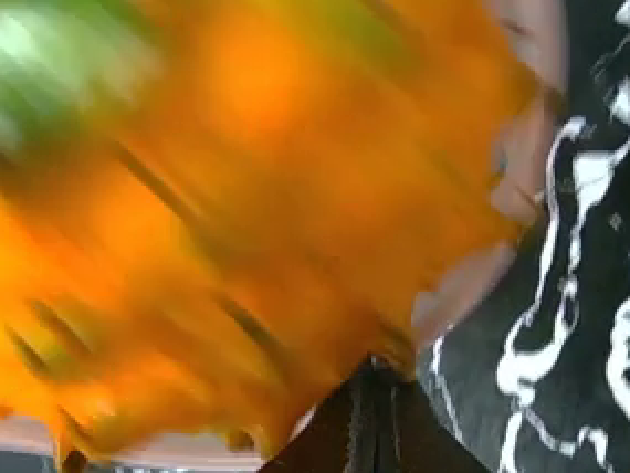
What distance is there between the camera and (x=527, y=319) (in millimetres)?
319

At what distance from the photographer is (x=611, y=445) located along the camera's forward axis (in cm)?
30.5

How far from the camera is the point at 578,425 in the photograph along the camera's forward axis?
0.31m

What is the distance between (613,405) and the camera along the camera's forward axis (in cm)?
30.6

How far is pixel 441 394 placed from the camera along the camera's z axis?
0.33m

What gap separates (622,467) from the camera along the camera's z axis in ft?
0.99

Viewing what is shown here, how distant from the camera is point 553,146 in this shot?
0.32 meters

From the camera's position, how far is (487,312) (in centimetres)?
32.4
